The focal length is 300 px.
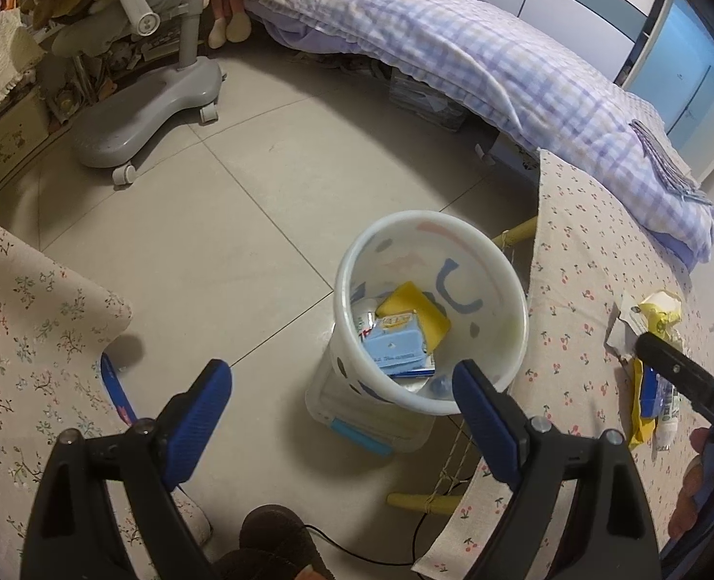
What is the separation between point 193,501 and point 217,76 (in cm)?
114.6

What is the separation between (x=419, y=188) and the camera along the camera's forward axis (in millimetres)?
724

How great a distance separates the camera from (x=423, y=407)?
206 mm

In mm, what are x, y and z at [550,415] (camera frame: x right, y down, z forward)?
(174, 112, 208)

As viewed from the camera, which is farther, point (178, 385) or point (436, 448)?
point (436, 448)

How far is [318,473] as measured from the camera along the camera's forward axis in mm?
429

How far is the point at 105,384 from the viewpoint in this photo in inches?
13.94

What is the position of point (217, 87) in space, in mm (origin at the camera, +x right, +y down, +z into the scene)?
(-433, -640, 704)

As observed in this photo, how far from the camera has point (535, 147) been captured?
49.3 centimetres

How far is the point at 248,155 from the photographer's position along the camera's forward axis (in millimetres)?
683

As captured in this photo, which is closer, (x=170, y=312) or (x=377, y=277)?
(x=377, y=277)

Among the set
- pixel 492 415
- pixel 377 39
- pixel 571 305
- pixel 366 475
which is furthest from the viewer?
pixel 377 39

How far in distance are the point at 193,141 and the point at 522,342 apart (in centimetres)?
88.8

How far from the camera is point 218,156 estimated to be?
66.8 cm

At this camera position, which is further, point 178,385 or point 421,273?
point 178,385

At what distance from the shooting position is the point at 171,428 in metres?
0.065

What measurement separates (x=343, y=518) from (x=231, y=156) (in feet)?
2.774

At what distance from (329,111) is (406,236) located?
28.82 inches

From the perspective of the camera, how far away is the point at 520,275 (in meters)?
0.668

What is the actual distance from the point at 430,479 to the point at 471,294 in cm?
35.8

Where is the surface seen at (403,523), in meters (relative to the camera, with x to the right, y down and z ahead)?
(0.090, 0.418, 0.409)

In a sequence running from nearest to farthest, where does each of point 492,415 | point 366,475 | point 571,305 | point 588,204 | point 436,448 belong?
point 492,415 → point 571,305 → point 588,204 → point 366,475 → point 436,448

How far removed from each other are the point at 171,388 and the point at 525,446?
544 mm
